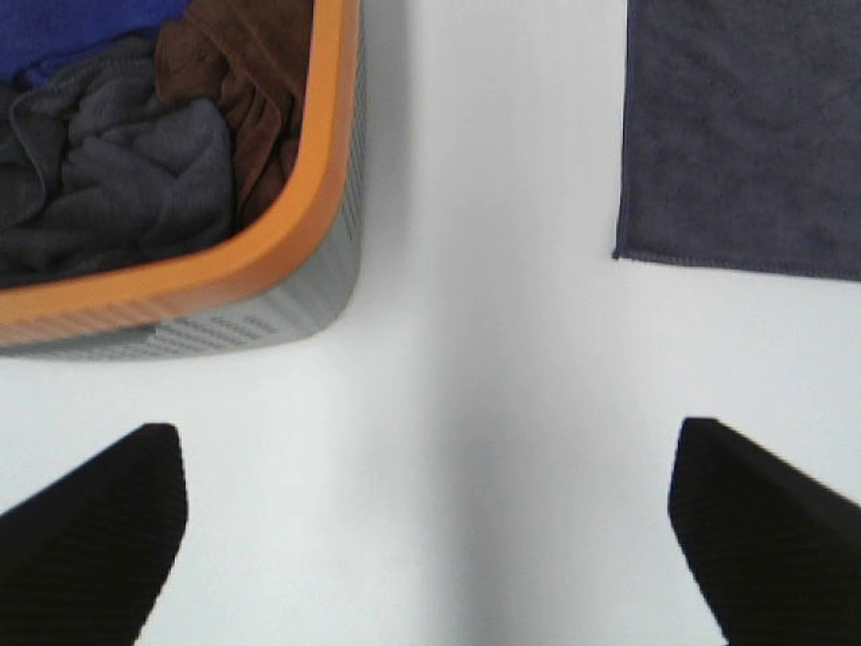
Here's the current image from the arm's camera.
Is the towel located at <237, 53> less than 60 centimetres from where the fingers end? Write 1 for yes and 0 for no.
Answer:
1
